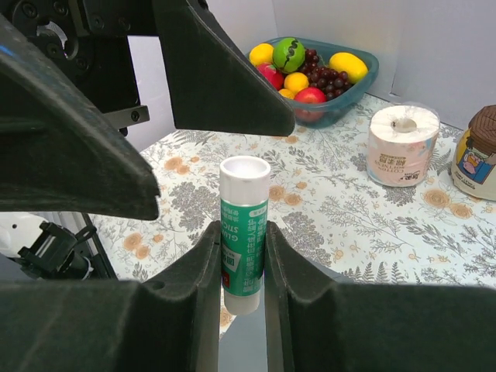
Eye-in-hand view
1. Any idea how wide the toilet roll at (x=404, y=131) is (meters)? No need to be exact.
0.10 m.
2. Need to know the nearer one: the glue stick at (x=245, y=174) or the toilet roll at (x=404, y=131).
The glue stick.
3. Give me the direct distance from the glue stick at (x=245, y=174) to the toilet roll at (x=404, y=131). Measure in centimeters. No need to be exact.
48 cm.
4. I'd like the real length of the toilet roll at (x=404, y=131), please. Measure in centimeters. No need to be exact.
15 cm.
